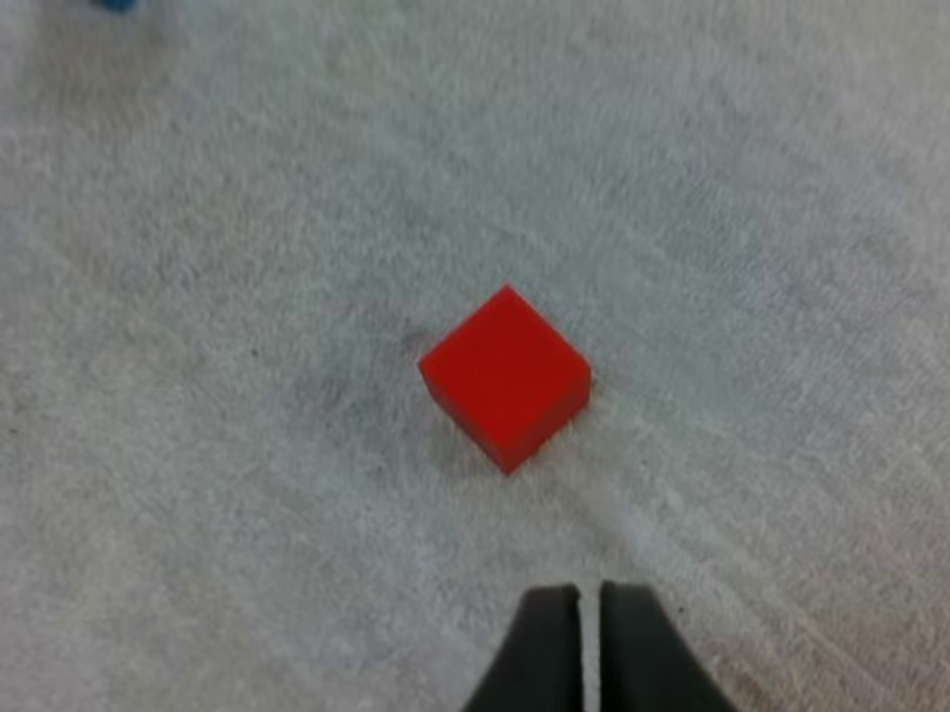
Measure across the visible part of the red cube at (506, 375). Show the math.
Actual size ≈ 4.4 cm
Opposite edges: (460, 325), (557, 431)
Size in pixels = √((557 − 460)² + (431 − 325)²) = 144 px
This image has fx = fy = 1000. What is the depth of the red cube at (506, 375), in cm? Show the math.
Distance = focal length × actual size ÷ size in pixels = 1000 × 4.4 ÷ 144 = 30.6 cm
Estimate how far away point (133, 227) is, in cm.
34.3
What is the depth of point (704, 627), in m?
0.296
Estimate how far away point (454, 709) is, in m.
0.292
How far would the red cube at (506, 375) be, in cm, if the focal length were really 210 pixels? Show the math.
Distance = focal length × actual size ÷ size in pixels = 210 × 4.4 ÷ 144 = 6.4 cm
